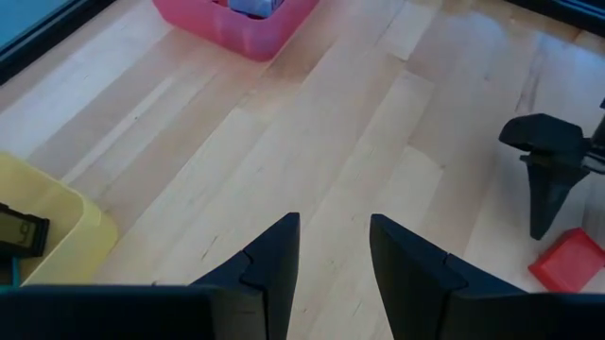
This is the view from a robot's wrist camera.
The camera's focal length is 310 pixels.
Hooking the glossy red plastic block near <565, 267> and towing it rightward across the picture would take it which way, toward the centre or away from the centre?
away from the centre
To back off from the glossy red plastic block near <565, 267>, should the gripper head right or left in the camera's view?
left
